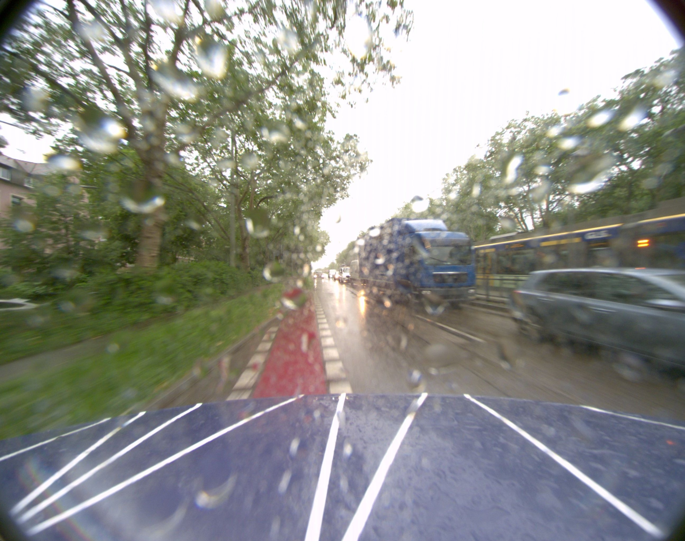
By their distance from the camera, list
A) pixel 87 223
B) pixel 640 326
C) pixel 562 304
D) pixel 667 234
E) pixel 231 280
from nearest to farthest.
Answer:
pixel 640 326 → pixel 562 304 → pixel 667 234 → pixel 231 280 → pixel 87 223

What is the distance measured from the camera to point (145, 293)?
7339mm

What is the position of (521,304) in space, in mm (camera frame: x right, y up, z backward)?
(3769, -673, -5092)

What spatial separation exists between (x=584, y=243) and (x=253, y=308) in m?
12.5

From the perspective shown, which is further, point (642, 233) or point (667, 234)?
point (642, 233)

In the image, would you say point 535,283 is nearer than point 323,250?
Yes

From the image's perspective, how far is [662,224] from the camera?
22.8ft

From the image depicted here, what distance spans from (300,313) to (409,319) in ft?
13.4

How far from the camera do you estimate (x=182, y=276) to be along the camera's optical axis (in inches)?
378

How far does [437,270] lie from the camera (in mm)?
8548

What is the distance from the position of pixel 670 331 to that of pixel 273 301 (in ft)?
37.0

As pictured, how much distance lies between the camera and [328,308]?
10.5m

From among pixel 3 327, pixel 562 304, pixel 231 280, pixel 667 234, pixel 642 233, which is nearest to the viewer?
pixel 562 304

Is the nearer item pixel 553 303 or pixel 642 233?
pixel 553 303

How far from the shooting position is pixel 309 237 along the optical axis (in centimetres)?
4125

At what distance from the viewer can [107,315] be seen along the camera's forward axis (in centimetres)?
668

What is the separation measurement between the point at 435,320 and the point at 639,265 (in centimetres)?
637

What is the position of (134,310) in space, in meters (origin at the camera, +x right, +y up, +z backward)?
(-6.07, -1.07, -6.98)

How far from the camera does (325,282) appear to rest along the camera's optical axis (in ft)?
103

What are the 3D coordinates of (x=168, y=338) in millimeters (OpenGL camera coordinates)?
(-3220, -1203, -4417)

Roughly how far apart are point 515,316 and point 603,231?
682cm

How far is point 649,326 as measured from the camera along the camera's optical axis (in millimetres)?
3130

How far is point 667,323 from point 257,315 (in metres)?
8.35
